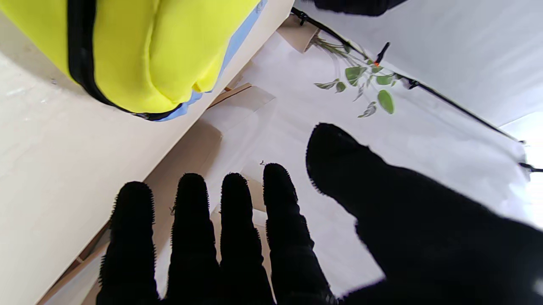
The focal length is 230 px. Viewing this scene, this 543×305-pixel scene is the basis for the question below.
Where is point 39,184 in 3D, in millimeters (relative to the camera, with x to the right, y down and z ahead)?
(-231, 34, 237)

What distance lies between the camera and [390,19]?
902 mm

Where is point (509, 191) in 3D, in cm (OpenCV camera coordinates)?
(94.5, 14.9, 86.6)

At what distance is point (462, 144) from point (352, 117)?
504 mm

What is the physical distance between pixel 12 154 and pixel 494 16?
4.181 feet

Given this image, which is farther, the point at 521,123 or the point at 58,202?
the point at 521,123

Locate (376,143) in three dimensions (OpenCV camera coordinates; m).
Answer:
(0.399, -0.030, 0.801)

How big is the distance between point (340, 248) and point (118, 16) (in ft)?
2.047

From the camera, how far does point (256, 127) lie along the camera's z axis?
69.9 centimetres

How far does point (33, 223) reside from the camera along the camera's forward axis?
26.0cm

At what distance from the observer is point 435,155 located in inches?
33.58

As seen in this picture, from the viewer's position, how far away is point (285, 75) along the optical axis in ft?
2.761

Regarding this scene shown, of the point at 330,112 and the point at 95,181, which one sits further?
the point at 330,112

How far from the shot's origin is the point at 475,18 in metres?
0.810

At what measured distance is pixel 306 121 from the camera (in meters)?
0.764

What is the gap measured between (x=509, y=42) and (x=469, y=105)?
0.284 meters

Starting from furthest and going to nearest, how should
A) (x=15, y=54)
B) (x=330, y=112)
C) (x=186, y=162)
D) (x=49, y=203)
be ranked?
(x=330, y=112)
(x=186, y=162)
(x=49, y=203)
(x=15, y=54)

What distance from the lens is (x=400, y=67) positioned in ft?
3.341

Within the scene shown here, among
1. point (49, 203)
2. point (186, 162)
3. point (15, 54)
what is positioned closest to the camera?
point (15, 54)

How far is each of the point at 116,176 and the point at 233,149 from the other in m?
0.319

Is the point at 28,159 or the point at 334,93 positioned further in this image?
the point at 334,93

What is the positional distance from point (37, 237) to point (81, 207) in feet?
0.190

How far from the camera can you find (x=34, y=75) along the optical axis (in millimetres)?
174
